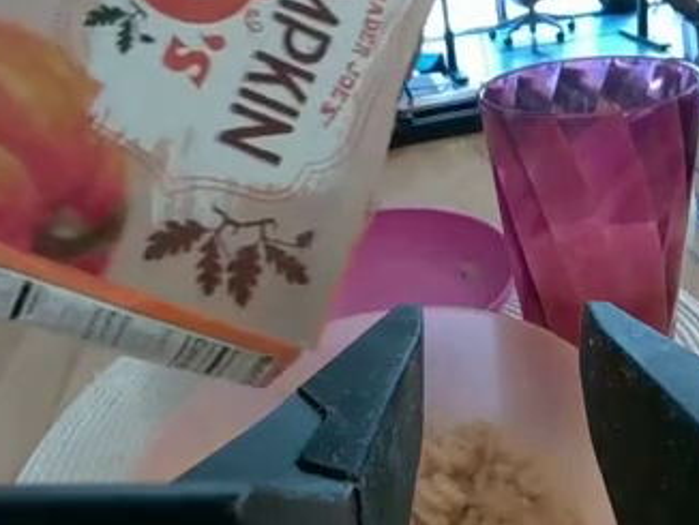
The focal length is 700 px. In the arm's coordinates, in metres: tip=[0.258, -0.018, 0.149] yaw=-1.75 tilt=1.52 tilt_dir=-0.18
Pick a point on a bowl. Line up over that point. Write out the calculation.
Bowl: at (500, 365)
Going straight down, the gripper lands: below the image
Gap right in the image ≈ -0.002 m
Gap up in the image ≈ 0.148 m
Image right, in the arm's axes = (cos(yaw), sin(yaw)) = (cos(-1.75), sin(-1.75)) = (-0.178, -0.984)
Image up, in the arm's axes = (-sin(yaw), cos(yaw)) = (0.984, -0.178)
Move = gap right × image right + gap up × image up = -0.002 × (-0.178, -0.984) + 0.148 × (0.984, -0.178) = (0.146, -0.024) m
New position = tip + move = (0.258, -0.018) + (0.146, -0.024) = (0.404, -0.042) m
Length of the move = √(0.146² + (-0.024)²) = 0.148 m
Lined up before the move (within 0.02 m)? 0.148 ≥ 0.02, so no
